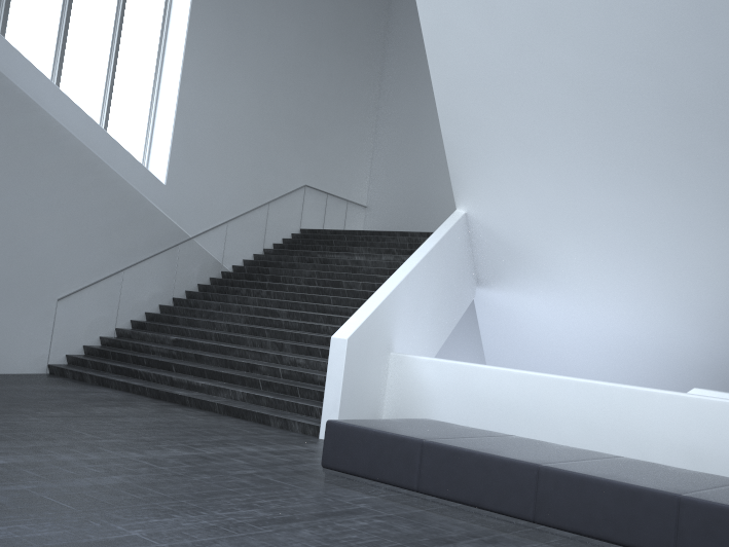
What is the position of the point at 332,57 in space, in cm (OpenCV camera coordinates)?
(-83, -563, 2357)

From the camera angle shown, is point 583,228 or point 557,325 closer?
point 583,228

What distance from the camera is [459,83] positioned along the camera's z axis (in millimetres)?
14214

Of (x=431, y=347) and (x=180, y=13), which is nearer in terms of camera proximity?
(x=431, y=347)

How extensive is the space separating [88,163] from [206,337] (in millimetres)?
3726

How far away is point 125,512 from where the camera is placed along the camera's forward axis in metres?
6.62

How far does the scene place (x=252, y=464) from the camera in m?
9.11

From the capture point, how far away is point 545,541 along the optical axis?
6.91 m

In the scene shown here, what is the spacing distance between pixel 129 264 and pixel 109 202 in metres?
1.31

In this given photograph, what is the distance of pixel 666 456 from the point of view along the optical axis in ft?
33.4

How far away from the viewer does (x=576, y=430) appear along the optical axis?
10991 millimetres

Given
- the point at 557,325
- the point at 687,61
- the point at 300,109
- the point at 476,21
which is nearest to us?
the point at 687,61

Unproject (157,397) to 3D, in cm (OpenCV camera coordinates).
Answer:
(-306, 183, 1389)

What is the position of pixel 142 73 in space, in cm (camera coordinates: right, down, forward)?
(-440, -398, 1830)

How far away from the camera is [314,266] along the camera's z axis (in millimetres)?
19252

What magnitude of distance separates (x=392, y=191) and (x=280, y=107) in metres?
4.89

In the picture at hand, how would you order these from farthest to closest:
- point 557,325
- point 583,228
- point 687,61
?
1. point 557,325
2. point 583,228
3. point 687,61

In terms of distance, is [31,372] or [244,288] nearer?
[31,372]

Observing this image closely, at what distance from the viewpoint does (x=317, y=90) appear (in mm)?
23041

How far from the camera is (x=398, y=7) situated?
2597 cm

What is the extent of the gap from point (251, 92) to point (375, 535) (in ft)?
50.4

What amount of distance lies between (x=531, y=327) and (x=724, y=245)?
6201 mm

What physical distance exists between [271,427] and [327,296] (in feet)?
16.4
